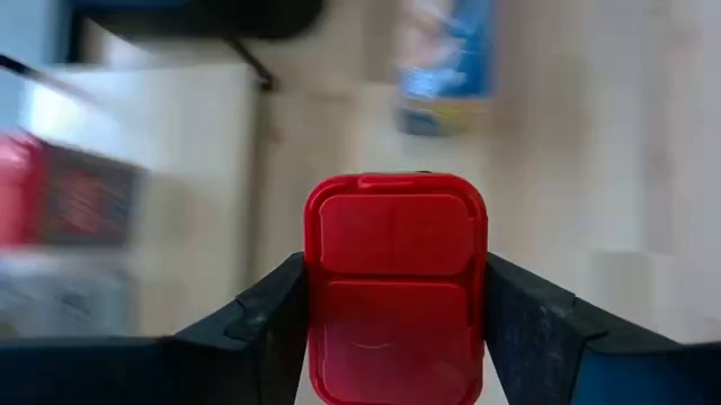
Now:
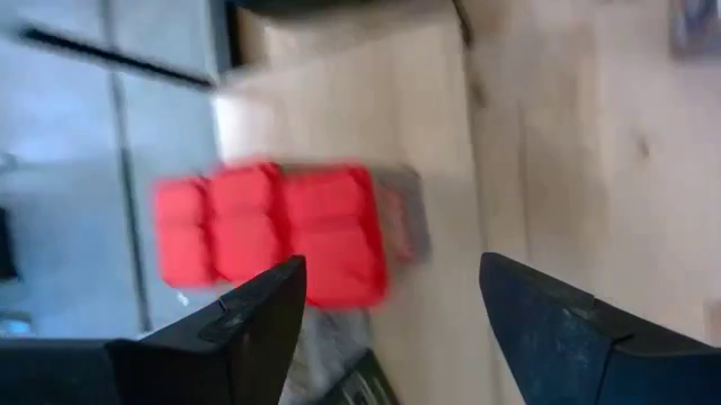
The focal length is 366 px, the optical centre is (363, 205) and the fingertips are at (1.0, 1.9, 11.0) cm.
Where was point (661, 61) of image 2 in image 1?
[394, 130]
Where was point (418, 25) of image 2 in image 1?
[219, 63]
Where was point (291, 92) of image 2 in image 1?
[106, 94]
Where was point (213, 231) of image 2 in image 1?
out of view
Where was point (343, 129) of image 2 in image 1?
[139, 135]
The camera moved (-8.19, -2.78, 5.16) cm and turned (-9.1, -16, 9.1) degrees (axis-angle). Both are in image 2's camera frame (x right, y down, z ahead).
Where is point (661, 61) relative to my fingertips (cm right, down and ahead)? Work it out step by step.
Same point in image 1: (394, 130)
Lens distortion: small
Corrected for the turn = (394, 130) rotated by (9.1, 16, -9.1) degrees = (487, 47)
Shift in x = 487 − 661 = -174 px
Pixels from centre = 487 − 363 = 124 px
Depth = (focal length × move right − pixels from centre × move ahead) / shift = (366 × (-8.19) − 124 × 5.16) / (-174) = (-2997.54 − 639.84) / (-174) = -3637.38 / (-174) = 20.9 cm
Right of the camera ≈ 17.3 cm
Down from the camera ≈ -8.4 cm
Offset = (right, down, depth) − fingertips = (17.3, -8.4, 20.9) − (1.0, 1.9, 11.0) = (16.3, -10.3, 9.9) cm
Is that point where the fingertips would close? no
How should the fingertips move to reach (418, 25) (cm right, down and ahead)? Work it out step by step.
Same point in image 1: (219, 63)
Lens distortion: small
Corrected for the turn = (219, 63) rotated by (9.1, 16, -9.1) degrees = (297, 23)
Shift in x = 297 − 418 = -121 px
Pixels from centre = 297 − 363 = -66 px
Depth = (focal length × move right − pixels from centre × move ahead) / shift = (366 × (-8.19) − (-66) × 5.16) / (-121) = (-2997.54 − (-340.56)) / (-121) = -2656.98 / (-121) = 22.0 cm
Right of the camera = (x − centre x) × depth / focal length = (418 − 363) × 22.0 / 366 = 3.3 cm
Down from the camera = (y − centre y) × depth / focal length = (25 − 205) × 22.0 / 366 = -10.8 cm
Offset = (right, down, depth) − fingertips = (3.3, -10.8, 22.0) − (1.0, 1.9, 11.0) = (2.3, -12.7, 11.0) cm
Is that point where the fingertips would close? no
